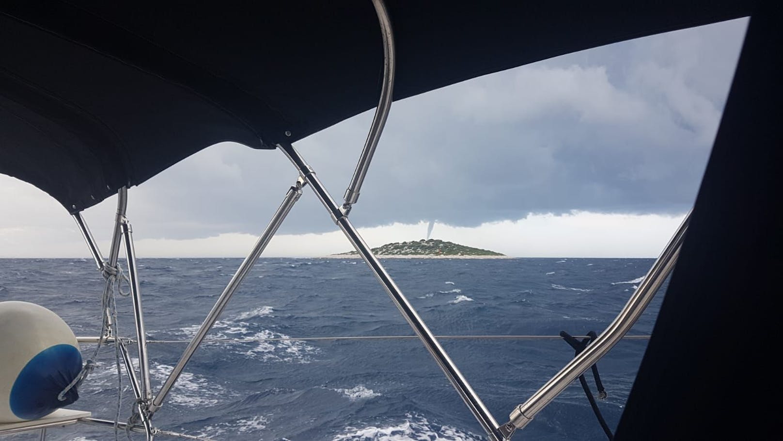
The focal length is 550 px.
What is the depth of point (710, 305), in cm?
52.6
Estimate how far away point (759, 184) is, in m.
0.513
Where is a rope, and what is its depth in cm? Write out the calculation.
Pixel: (321, 339)
Edges: (157, 343), (647, 335)
Size in the image = sqrt((647 - 157)^2 + (343 - 335)^2) = 490 px
Physical size: about 193.2 cm
Depth = focal length * physical size / size in the image = 550 * 193.2 / 490 = 216.9 cm
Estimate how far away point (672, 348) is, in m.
0.538
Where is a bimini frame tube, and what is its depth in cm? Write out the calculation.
Pixel: (228, 291)
Edges: (151, 411), (304, 180)
Size in the image = sqrt((304 - 151)^2 + (411 - 180)^2) = 277 px
Physical size: about 77.5 cm
Depth = focal length * physical size / size in the image = 550 * 77.5 / 277 = 153.9 cm
